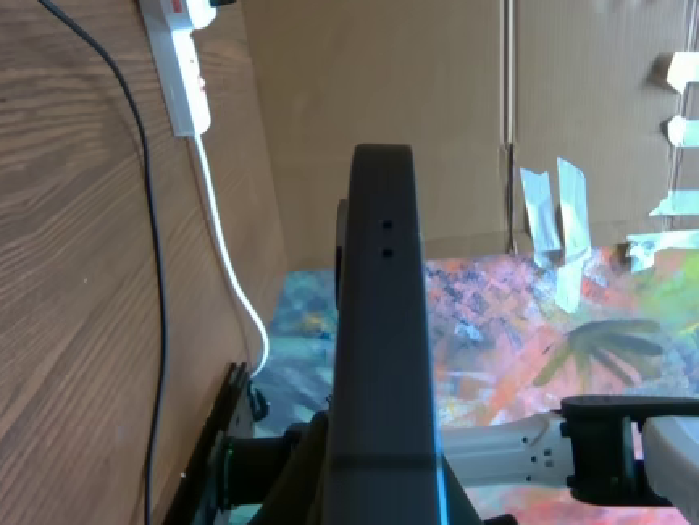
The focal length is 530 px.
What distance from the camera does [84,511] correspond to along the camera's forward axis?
1.170 feet

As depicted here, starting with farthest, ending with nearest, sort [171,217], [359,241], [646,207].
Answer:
[646,207], [171,217], [359,241]

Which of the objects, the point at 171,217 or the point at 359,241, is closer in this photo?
the point at 359,241

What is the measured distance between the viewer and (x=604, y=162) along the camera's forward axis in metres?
0.950

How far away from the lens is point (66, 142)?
36.8 centimetres

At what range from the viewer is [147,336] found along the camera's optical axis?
0.458m

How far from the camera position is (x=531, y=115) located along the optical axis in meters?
0.920

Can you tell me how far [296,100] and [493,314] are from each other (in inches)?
23.34

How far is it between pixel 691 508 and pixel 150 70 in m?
0.564

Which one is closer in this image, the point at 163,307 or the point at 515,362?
the point at 163,307

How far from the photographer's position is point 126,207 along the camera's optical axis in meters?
0.442

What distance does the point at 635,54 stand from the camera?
0.866 metres

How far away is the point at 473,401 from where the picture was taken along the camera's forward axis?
121.6 centimetres

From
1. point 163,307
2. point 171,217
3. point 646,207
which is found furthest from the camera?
point 646,207

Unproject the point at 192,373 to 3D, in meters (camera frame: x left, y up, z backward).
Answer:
(0.159, -0.114, -0.547)

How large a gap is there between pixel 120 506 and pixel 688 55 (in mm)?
1033

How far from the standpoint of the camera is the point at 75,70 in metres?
0.385

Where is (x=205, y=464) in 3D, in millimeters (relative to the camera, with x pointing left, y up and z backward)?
(136, -192, -509)

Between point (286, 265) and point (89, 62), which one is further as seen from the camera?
point (286, 265)

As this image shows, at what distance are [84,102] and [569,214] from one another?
868 millimetres

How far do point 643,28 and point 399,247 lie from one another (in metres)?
0.982

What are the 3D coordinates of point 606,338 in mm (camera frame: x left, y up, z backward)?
(-565, -167, -1124)

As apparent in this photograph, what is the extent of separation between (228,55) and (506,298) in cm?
71.1
